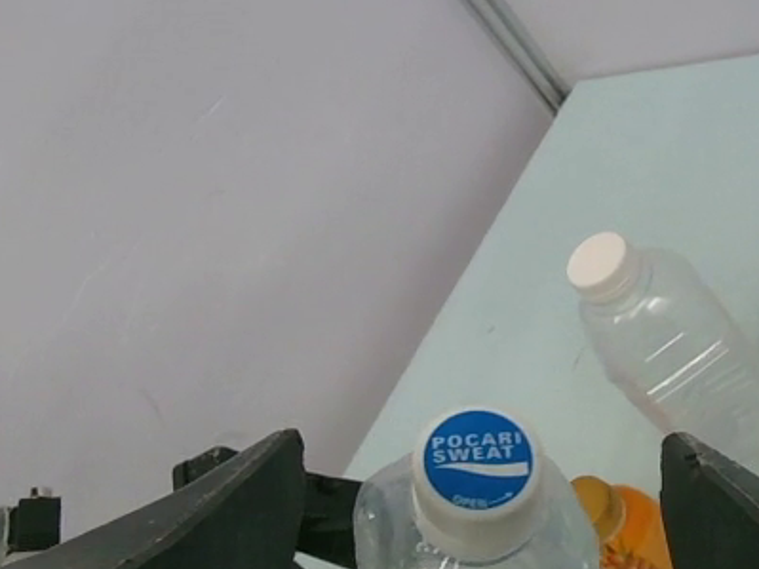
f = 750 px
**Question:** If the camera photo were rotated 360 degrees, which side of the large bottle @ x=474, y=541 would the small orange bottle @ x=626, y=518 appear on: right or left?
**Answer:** right

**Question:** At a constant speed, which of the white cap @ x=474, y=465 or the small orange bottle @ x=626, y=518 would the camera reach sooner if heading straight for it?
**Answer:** the white cap

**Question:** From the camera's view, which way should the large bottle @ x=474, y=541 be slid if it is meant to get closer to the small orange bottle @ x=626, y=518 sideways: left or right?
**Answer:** right

